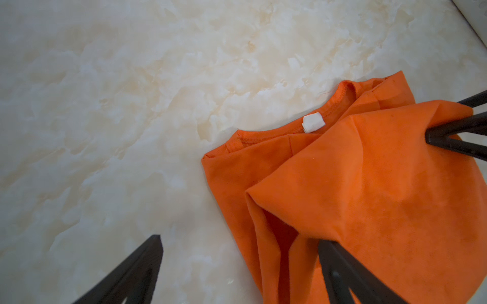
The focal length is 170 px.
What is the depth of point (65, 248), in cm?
13.3
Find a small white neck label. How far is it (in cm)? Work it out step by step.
Pixel: (313, 122)
Edge pixels: (302, 126), (322, 118)
Apparent size = sqrt((322 - 302)**2 + (126 - 118)**2) = 22 px
Physical size ~ 2.4 cm
Depth = focal length * physical size / apparent size = 170 * 2.4 / 22 = 18.5 cm
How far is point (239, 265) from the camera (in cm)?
14.9
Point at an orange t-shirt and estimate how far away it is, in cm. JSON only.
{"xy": [367, 179], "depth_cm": 16.2}
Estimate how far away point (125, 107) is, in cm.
16.4
